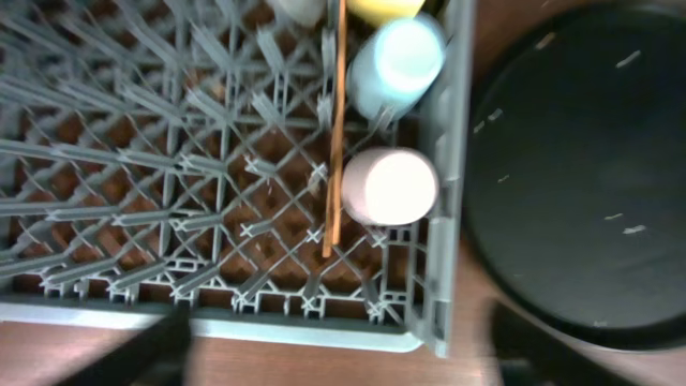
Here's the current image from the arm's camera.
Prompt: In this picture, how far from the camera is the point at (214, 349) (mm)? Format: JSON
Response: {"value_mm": 370}

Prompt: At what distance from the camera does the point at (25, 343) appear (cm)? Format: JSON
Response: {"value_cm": 36.7}

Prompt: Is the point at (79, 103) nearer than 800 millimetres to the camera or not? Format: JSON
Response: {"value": true}

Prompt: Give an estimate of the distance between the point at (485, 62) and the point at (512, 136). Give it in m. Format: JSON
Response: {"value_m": 0.084}

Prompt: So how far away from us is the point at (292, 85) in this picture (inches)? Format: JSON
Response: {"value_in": 13.9}

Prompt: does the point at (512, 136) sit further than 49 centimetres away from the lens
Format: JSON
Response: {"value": false}

